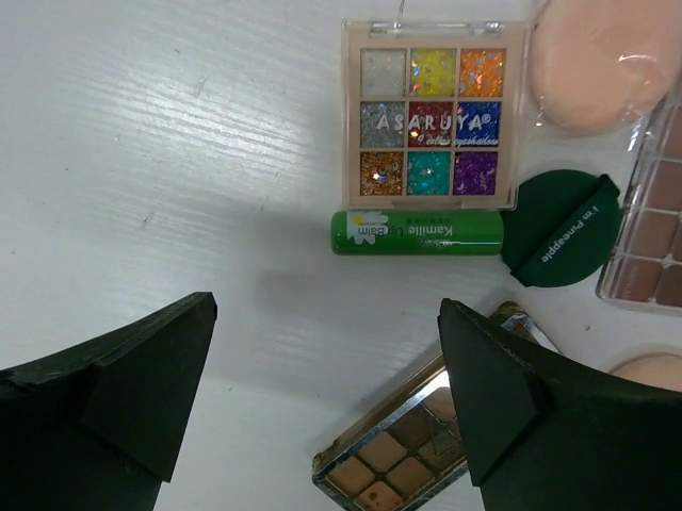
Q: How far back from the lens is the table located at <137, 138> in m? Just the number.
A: 0.172
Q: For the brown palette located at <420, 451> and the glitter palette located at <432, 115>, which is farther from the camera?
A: brown palette
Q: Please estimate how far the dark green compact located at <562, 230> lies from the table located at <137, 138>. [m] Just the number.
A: 0.181
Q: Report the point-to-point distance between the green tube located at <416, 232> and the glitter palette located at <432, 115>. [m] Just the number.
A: 0.048
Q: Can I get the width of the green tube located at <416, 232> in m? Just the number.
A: 0.018
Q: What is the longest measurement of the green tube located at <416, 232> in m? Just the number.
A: 0.069
